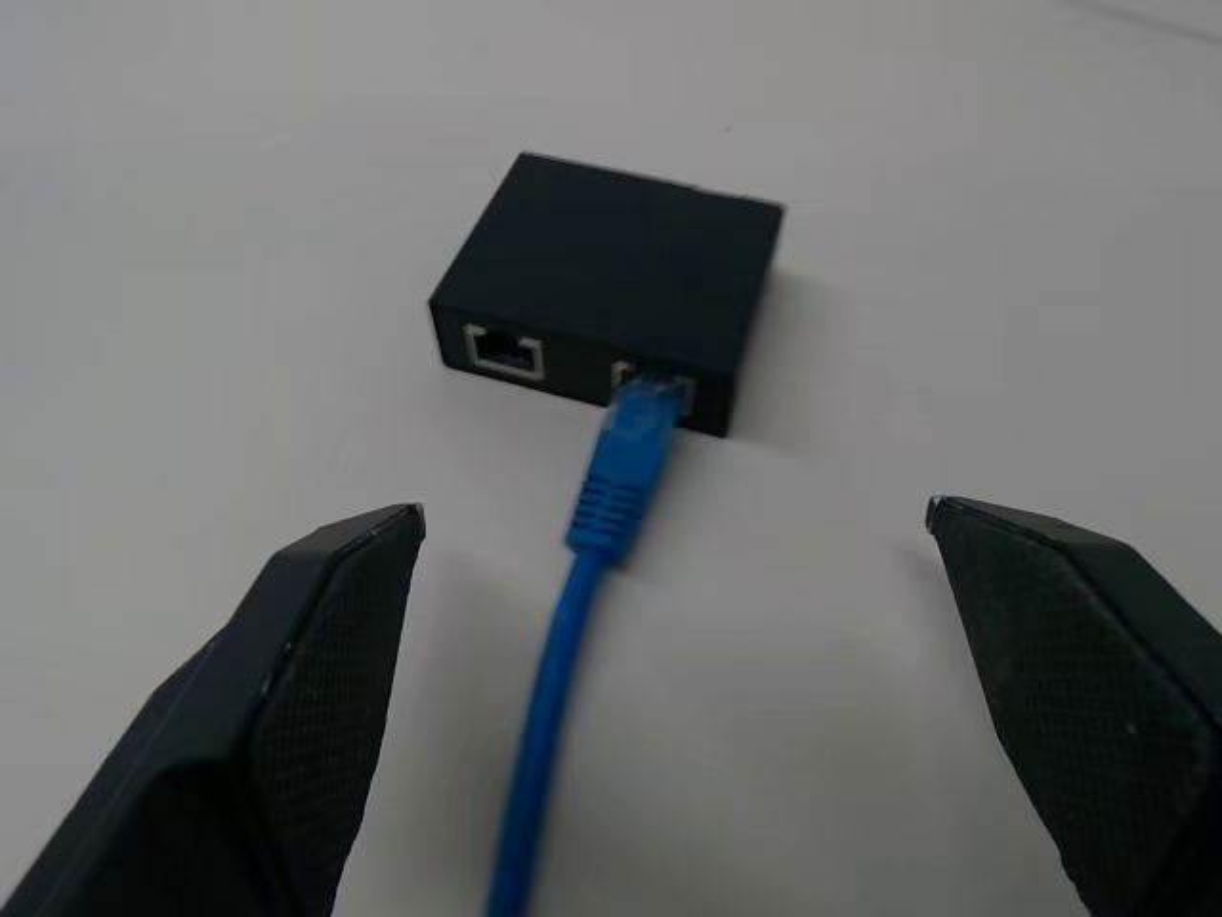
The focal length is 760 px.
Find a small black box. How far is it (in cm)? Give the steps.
Pixel: (592, 277)
Edges: (463, 247), (750, 321)
Span in pixels = √((750 − 463)² + (321 − 247)²) = 296 px
True span ≈ 5.2 cm
Depth = focal length × true span / span in pixels = 760 × 5.2 / 296 = 13.4 cm
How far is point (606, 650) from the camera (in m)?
0.111
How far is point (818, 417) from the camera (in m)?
0.136
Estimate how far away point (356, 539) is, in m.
0.080
